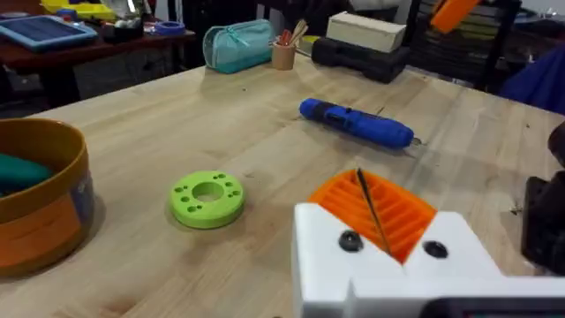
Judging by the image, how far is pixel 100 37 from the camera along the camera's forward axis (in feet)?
3.437

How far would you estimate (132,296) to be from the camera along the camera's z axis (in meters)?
0.294

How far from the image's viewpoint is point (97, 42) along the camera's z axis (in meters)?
1.019

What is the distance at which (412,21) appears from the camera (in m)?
1.459

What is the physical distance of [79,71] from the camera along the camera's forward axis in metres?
2.526

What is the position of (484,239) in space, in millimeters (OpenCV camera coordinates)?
(256, 97, 403)

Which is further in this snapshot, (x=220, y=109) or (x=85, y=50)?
(x=85, y=50)

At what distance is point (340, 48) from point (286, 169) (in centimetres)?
52.1

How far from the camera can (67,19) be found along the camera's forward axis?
106.8 cm

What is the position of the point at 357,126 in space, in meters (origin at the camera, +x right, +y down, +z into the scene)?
(0.136, -0.062, 0.559)

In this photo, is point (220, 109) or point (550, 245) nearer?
point (550, 245)

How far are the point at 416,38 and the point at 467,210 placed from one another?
1.270 m

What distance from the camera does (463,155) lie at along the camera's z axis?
0.570 m

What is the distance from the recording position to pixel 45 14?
44.78 inches

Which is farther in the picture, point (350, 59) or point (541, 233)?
point (350, 59)

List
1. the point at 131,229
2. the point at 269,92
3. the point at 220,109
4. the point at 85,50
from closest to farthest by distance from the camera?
the point at 131,229 → the point at 220,109 → the point at 269,92 → the point at 85,50

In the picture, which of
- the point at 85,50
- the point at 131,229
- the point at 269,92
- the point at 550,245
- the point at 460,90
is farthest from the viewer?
the point at 85,50

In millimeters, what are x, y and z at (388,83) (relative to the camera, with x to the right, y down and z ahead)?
(282, -204, 832)

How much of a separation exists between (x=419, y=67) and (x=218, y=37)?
1.136 meters

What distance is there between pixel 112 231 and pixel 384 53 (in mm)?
766

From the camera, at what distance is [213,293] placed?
0.304 meters

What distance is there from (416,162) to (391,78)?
37.1cm

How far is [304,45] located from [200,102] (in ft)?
1.648
